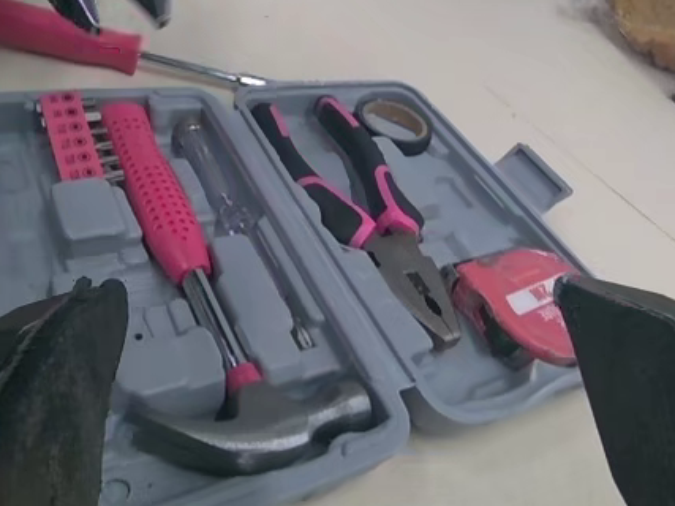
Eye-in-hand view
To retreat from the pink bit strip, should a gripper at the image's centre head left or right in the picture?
Right.
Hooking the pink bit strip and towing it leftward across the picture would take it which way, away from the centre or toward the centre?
Away from the centre.
